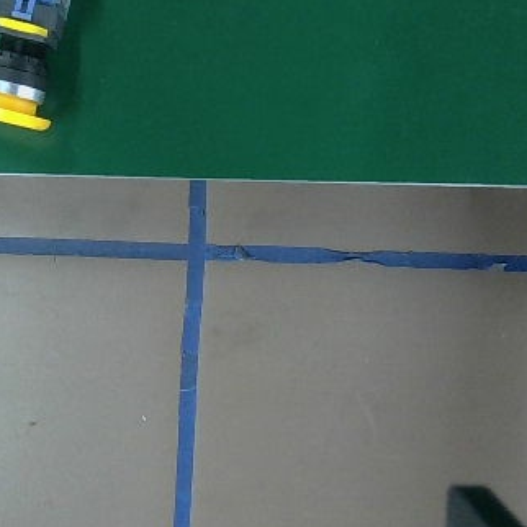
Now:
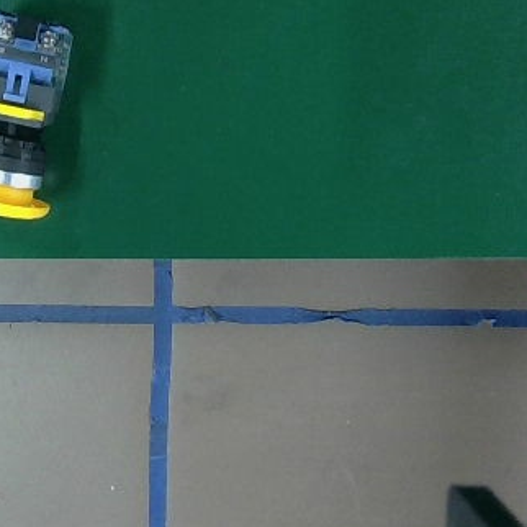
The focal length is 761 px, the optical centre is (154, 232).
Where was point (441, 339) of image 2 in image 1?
[455, 282]
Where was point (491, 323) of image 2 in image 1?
[502, 267]
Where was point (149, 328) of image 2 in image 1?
[183, 264]
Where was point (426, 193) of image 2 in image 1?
[444, 123]
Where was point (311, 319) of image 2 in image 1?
[334, 260]
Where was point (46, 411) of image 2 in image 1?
[84, 342]
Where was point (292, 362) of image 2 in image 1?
[315, 300]
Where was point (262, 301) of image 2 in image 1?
[289, 242]
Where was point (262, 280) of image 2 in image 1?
[289, 221]
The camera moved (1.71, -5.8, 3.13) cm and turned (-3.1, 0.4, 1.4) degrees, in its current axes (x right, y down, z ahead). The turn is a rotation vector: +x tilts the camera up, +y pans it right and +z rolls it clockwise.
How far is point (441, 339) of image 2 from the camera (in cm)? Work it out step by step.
Match in image 1: (455, 282)
Lens distortion: small
Without the rotation = (455, 282) rotated by (3.1, -0.4, -1.4) degrees = (449, 233)
Shift in y = 233 - 339 = -106 px
Pixels from centre = 233 - 232 = 1 px
Depth = (focal length * move down - pixels from centre * move ahead) / shift = (761 * (-5.8) - 1 * 3.13) / (-106) = (-4413.8 - 3.13) / (-106) = -4416.93 / (-106) = 41.7 cm
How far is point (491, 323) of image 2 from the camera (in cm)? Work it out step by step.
Match in image 1: (502, 267)
Lens distortion: small
Without the rotation = (502, 267) rotated by (3.1, -0.4, -1.4) degrees = (496, 217)
Shift in y = 217 - 323 = -106 px
Pixels from centre = 217 - 232 = -15 px
Depth = (focal length * move down - pixels from centre * move ahead) / shift = (761 * (-5.8) - (-15) * 3.13) / (-106) = (-4413.8 - (-46.95)) / (-106) = -4366.85 / (-106) = 41.2 cm
